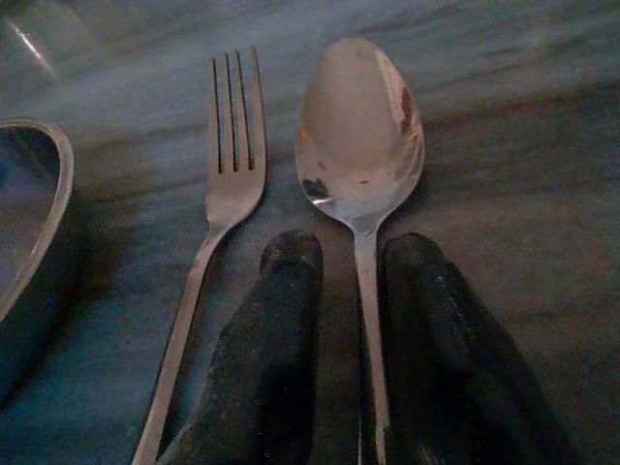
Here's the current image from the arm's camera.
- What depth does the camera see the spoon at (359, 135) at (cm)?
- approx. 12.3 centimetres
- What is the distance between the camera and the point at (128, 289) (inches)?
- approx. 4.6 inches
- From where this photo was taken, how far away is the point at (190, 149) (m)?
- approx. 0.147 metres
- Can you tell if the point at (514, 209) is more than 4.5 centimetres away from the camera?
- yep
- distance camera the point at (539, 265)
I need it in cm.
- approx. 8.4 centimetres
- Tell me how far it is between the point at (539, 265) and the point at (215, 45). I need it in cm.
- approx. 17.7 centimetres
